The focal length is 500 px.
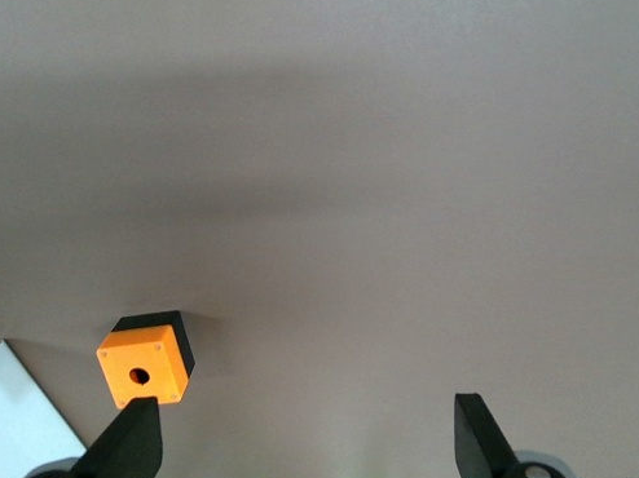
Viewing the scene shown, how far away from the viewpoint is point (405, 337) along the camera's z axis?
0.59 metres

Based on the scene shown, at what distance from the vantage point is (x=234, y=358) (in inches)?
23.85

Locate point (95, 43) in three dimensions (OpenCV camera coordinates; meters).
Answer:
(-0.211, -0.185, 0.471)

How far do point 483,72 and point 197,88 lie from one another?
27.6 centimetres

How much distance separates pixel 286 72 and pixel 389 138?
120mm

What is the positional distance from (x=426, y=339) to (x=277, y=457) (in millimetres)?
259

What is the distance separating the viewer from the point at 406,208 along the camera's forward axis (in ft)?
1.72

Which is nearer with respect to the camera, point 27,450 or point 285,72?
point 285,72

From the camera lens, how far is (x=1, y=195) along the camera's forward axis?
535 millimetres

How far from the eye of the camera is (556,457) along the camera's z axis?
0.65 metres

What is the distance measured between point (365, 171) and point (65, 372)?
437 millimetres

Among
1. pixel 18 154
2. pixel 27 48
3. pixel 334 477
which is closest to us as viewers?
pixel 27 48

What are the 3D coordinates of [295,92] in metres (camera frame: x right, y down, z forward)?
(-0.023, -0.142, 0.481)

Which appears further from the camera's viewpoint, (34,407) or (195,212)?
(34,407)

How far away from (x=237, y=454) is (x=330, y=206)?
0.36m

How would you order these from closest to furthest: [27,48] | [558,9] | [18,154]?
[558,9] < [27,48] < [18,154]

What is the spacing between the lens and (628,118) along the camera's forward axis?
47.8 centimetres

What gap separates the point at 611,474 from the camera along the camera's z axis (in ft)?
2.17

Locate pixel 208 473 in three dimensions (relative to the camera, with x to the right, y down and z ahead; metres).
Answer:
(-0.146, 0.311, 0.680)

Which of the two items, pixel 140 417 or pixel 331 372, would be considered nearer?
pixel 140 417

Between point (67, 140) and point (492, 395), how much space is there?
1.844 feet

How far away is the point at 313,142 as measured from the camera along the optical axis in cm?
50.0

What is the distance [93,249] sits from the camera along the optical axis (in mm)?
556
